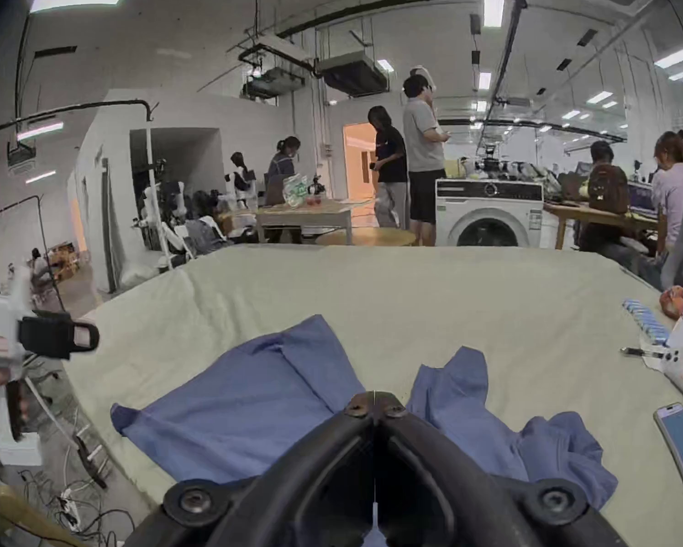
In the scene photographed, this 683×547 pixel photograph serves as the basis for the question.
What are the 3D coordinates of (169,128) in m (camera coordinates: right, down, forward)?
(-3.103, -2.518, 3.503)

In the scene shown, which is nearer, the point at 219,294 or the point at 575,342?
the point at 575,342

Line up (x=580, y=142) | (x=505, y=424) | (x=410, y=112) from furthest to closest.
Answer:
(x=580, y=142), (x=410, y=112), (x=505, y=424)

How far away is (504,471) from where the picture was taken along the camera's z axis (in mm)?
172

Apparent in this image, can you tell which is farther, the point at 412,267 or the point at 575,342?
the point at 412,267

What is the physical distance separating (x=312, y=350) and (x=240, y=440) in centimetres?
19.8

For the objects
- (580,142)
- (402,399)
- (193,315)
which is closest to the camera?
(402,399)

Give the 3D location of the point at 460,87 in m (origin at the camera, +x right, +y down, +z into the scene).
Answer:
(3.266, -5.472, 5.768)

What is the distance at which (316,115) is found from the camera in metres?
5.650

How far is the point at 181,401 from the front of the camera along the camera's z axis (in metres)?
0.335

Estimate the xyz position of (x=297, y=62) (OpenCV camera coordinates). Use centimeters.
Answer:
(-103.9, -429.3, 416.2)

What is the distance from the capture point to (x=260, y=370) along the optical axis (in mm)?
399

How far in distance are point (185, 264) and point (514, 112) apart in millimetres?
8703

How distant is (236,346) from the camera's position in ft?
1.533

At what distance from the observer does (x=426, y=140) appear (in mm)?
1786

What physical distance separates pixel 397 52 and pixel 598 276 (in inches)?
323.13

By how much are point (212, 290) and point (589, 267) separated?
130.4cm

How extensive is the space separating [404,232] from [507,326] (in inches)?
67.43

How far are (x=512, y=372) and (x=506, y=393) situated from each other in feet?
0.155

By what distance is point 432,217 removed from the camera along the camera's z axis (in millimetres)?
1994

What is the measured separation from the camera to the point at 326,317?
22.18 inches

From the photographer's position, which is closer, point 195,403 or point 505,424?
point 505,424

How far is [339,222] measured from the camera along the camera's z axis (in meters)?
1.441
